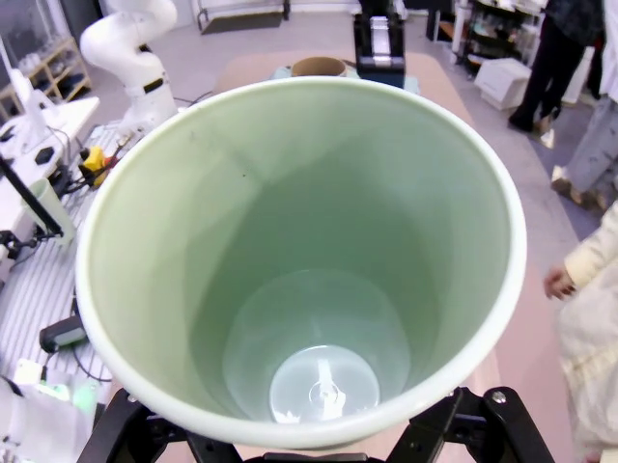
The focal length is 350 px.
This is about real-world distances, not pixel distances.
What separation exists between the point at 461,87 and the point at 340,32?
140.0 cm

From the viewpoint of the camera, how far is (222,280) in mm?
145

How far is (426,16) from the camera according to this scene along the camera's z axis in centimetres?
349.5

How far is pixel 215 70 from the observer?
261.7 cm

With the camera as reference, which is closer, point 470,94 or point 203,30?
point 470,94

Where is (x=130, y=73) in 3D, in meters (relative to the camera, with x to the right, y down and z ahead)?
(-0.436, -0.396, 0.693)

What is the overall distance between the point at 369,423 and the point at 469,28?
10.166ft

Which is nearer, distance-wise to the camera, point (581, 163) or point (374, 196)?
point (374, 196)

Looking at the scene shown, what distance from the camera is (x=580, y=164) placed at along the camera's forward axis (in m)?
1.530

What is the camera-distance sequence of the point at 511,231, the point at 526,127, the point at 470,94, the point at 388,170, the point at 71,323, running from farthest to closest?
the point at 470,94, the point at 526,127, the point at 71,323, the point at 388,170, the point at 511,231

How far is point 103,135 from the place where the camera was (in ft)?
3.087

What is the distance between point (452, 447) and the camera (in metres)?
0.317

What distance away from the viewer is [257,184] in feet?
0.450

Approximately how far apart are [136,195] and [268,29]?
3.781 m

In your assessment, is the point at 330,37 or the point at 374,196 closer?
the point at 374,196

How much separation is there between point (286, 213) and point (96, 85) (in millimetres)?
3675

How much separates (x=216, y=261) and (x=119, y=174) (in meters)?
0.057

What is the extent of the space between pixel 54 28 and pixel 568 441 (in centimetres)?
412.1

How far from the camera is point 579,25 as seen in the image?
128.0 centimetres

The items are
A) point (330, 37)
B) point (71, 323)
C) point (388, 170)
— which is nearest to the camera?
point (388, 170)

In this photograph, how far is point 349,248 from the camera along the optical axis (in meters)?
0.158

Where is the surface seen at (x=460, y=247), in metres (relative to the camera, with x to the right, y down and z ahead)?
(0.046, 0.003, 0.105)

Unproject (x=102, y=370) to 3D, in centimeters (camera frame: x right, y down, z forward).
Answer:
(-38.1, 23.8, 52.4)
